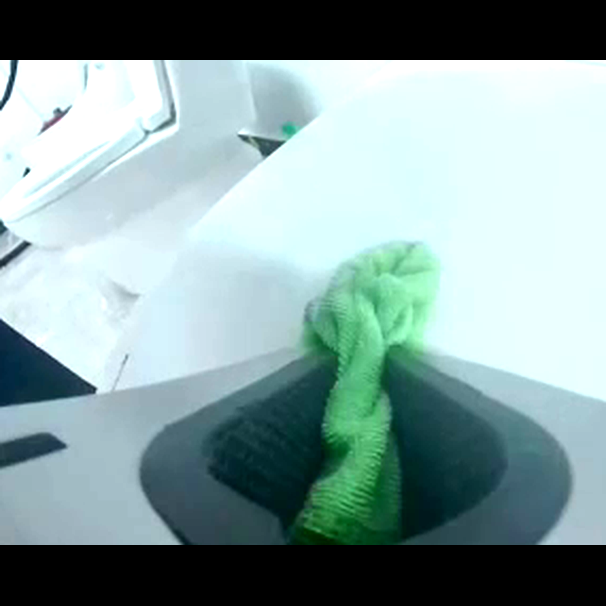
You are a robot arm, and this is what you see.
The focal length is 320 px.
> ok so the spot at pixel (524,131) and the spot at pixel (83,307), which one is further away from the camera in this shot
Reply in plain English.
Comparing the spot at pixel (524,131) with the spot at pixel (83,307), the object at greater depth is the spot at pixel (83,307).
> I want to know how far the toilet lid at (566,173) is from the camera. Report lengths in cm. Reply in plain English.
The camera sees the toilet lid at (566,173) at a depth of 15 centimetres.
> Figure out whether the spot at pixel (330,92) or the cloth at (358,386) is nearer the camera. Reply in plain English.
In the comparison between the cloth at (358,386) and the spot at pixel (330,92), the closer to the camera is the cloth at (358,386).
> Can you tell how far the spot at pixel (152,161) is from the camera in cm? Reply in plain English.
The camera is separated from the spot at pixel (152,161) by 76 centimetres.
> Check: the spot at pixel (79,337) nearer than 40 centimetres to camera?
Nope.
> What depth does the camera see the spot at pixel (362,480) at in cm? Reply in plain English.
From the viewpoint of this photo, the spot at pixel (362,480) is 10 centimetres away.
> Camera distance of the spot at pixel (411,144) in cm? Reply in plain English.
From the lens, the spot at pixel (411,144) is about 22 centimetres away.
